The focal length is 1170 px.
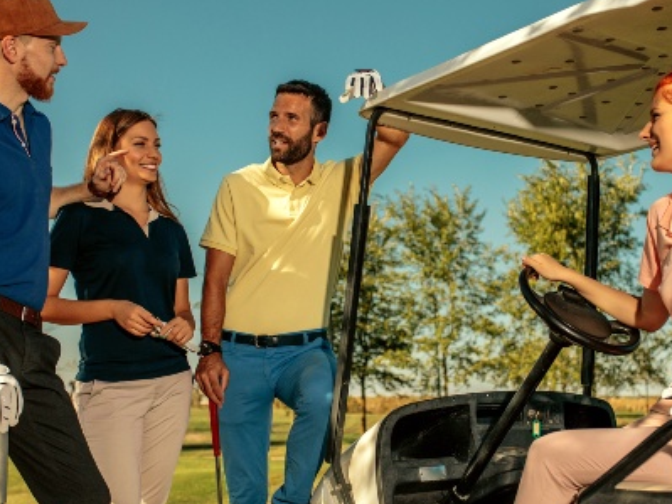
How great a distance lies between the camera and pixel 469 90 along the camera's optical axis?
11.8 feet

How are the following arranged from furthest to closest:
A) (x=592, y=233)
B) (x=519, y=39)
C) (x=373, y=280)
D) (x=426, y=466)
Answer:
(x=373, y=280), (x=592, y=233), (x=426, y=466), (x=519, y=39)

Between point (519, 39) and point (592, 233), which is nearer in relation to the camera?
point (519, 39)

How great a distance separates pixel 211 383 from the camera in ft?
15.1

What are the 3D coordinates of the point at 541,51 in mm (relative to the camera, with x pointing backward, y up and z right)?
(-3198, 551, 564)

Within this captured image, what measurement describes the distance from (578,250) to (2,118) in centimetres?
1955

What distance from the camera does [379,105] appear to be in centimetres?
369

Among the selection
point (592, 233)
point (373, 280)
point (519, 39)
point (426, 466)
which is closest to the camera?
point (519, 39)

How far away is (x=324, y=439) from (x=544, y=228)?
729 inches

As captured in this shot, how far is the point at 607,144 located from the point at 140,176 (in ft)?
5.91

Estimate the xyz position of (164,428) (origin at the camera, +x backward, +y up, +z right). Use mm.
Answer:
(-4470, -668, -647)

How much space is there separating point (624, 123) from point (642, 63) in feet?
2.07

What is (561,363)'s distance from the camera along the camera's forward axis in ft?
67.6

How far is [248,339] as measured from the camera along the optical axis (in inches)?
180

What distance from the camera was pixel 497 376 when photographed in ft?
74.4

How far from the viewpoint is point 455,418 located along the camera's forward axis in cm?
368

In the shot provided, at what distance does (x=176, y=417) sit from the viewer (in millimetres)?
4488

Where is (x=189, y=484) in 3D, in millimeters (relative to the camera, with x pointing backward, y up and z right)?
(-19559, -3845, -2418)

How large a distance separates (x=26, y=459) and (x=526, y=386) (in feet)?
4.88

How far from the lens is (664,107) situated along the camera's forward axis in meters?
2.84

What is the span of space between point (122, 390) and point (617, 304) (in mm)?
1967

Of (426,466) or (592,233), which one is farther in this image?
(592,233)

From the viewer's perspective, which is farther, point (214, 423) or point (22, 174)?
point (214, 423)
